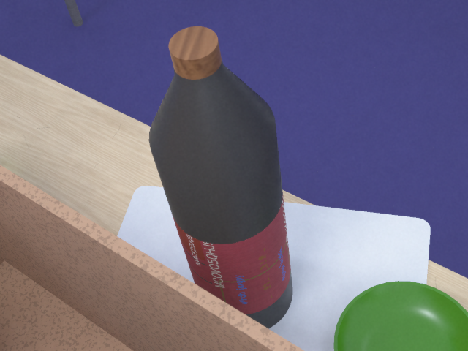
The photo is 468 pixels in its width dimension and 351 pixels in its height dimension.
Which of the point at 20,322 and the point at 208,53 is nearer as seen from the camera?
the point at 208,53

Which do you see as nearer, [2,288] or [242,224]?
[242,224]

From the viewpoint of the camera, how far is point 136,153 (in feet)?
2.58

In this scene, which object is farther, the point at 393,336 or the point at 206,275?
the point at 393,336

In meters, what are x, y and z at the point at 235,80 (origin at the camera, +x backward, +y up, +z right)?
(-0.441, 0.060, 0.001)

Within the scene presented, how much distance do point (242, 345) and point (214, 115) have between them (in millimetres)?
141

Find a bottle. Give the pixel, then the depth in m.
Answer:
[224,180], 0.450 m

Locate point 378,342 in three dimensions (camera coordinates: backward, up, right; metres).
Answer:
(-0.608, -0.147, 0.127)

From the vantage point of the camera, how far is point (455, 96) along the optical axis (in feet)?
5.43

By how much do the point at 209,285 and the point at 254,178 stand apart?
5.68 inches

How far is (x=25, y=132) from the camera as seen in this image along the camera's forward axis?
826 mm

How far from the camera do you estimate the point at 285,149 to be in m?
1.61

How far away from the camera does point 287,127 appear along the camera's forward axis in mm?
1656

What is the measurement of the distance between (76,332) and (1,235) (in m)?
0.11

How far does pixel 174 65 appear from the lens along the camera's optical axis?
419mm

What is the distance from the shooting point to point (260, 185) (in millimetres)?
474

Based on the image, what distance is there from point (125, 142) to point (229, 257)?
1.032 ft

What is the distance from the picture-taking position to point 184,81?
1.383 ft
